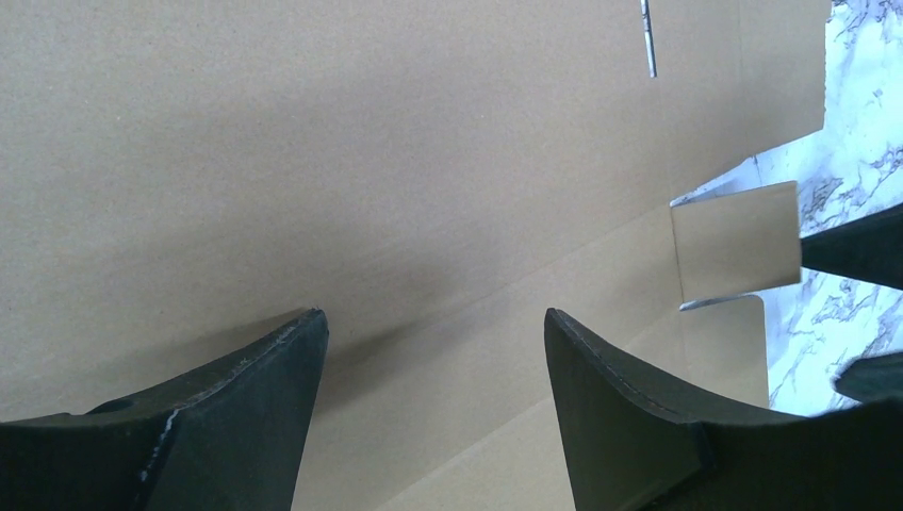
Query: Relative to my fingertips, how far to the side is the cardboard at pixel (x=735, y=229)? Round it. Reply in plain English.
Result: The sideways correction needed to align the end effector with the cardboard at pixel (x=735, y=229) is 15 cm to the right.
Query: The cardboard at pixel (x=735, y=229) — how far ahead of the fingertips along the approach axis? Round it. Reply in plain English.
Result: Looking down the gripper's axis, the fingertips are behind the cardboard at pixel (x=735, y=229) by 8 cm.
